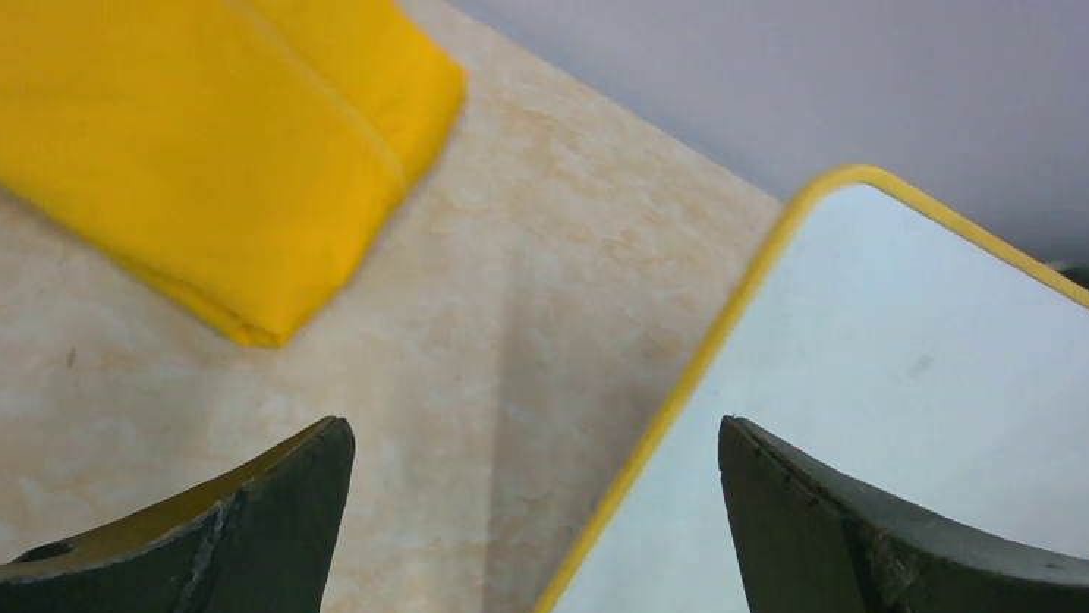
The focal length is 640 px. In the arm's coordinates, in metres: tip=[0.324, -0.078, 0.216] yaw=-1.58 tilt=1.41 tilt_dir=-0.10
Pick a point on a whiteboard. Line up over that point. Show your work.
Whiteboard: pixel (905, 348)
Where the gripper would land: (317, 573)
Gap right in the picture ≈ 0.174 m
Gap up in the picture ≈ 0.072 m
Picture right, in the arm's axes = (cos(yaw), sin(yaw)) = (cos(-1.58), sin(-1.58)) = (-0.009, -1.000)
Picture up, in the arm's axes = (-sin(yaw), cos(yaw)) = (1.000, -0.009)
Move = gap right * picture right + gap up * picture up = 0.174 * (-0.009, -1.000) + 0.072 * (1.000, -0.009) = (0.070, -0.175) m
Target = tip + move = (0.324, -0.078) + (0.070, -0.175) = (0.394, -0.253) m
Distance to move = sqrt(0.070^2 + (-0.175)^2) = 0.188 m
Lined up already (within 0.02 m)? 0.188 >= 0.02, so no
